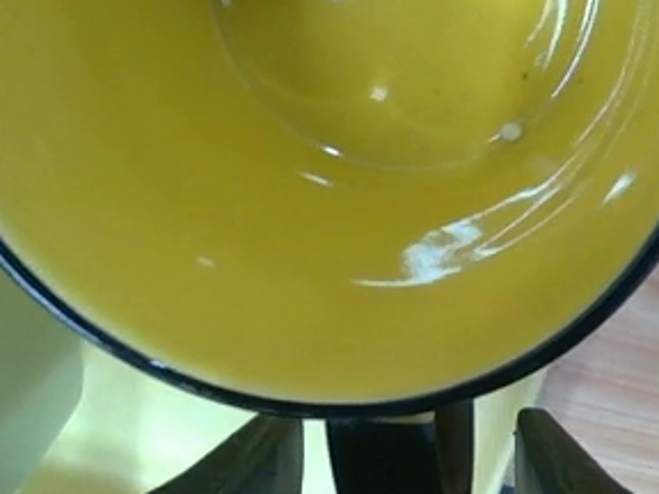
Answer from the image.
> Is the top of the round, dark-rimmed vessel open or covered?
Open
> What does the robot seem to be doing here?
Gripping or handling a cup
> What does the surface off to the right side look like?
It is a pinkish-brown surface with a streaky, wood-like grain.
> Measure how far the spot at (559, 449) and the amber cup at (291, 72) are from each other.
0.077 m
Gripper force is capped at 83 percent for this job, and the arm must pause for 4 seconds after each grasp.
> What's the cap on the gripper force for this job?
83 percent
